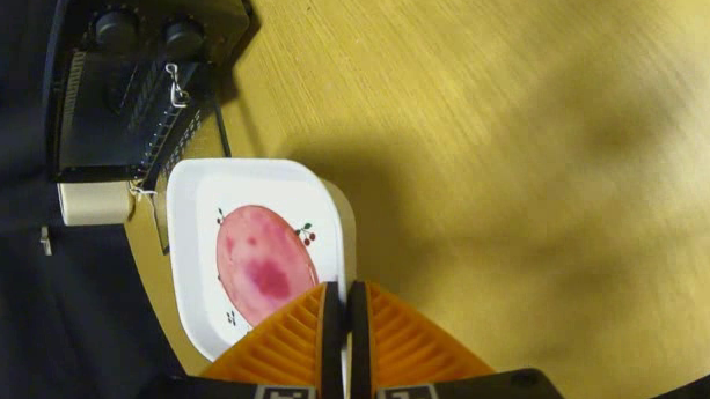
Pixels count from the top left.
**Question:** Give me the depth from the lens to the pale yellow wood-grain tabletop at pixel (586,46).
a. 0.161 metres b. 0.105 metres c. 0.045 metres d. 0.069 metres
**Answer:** a

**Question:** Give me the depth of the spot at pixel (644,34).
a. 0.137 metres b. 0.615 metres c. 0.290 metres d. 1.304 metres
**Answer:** a

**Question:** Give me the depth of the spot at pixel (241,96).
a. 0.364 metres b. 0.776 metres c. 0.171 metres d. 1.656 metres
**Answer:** a

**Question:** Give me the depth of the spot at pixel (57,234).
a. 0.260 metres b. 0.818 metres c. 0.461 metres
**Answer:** b

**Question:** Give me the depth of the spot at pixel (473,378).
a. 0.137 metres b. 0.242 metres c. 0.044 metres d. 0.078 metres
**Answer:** d

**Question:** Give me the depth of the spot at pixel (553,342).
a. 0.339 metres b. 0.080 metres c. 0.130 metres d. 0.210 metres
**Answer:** d

